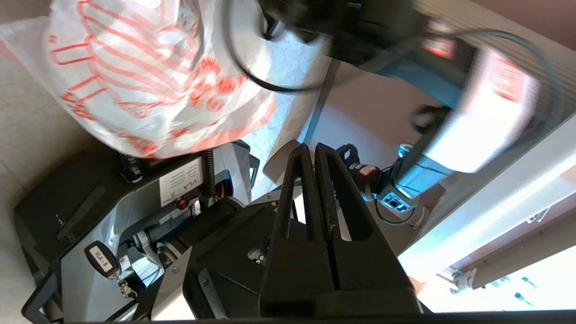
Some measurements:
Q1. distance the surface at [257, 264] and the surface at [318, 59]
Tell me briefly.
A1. 1.192m

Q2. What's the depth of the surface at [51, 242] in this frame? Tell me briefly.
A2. I'd say 0.461m.

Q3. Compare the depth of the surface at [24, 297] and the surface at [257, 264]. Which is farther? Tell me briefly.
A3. The surface at [24, 297] is more distant.

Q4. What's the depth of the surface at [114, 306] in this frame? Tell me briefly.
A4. Approximately 0.555m.

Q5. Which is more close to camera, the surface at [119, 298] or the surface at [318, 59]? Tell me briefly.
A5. I'd say the surface at [119, 298].

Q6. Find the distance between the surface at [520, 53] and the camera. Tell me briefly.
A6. Somewhere near 0.611m.

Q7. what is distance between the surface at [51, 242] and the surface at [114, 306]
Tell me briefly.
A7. My estimate is 0.181m.

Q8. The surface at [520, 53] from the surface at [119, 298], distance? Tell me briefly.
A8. Approximately 0.956m.

